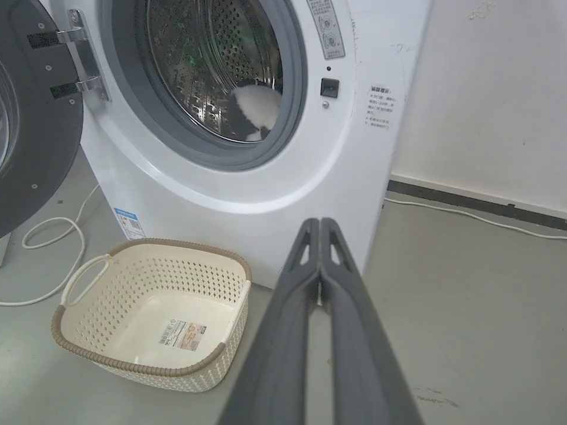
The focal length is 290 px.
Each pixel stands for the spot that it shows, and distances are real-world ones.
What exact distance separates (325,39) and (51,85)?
0.42 meters

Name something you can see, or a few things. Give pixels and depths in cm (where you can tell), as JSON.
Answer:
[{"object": "basket", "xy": [113, 360], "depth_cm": 44.9}, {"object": "open door", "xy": [42, 135], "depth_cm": 47.6}, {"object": "white cable", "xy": [55, 224]}]

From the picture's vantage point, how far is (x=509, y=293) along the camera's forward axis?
2.156 feet

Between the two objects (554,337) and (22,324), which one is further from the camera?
(22,324)

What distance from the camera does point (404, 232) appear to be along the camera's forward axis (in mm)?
837

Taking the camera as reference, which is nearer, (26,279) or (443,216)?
(26,279)

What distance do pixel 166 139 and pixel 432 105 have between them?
2.257ft

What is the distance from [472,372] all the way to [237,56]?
36.21 inches

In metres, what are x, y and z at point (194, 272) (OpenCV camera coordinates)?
(-0.193, 0.130, 0.649)

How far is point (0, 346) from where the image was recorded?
616 mm

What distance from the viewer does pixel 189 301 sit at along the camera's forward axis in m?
0.68

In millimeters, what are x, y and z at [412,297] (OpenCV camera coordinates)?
(309, 206, 667)

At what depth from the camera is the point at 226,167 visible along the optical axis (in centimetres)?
51.6

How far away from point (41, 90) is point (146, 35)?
0.19 meters

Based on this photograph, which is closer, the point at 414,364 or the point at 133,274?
the point at 414,364

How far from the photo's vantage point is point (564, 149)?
2.243 feet

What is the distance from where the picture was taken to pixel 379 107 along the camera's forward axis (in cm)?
32.8

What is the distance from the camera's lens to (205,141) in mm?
567
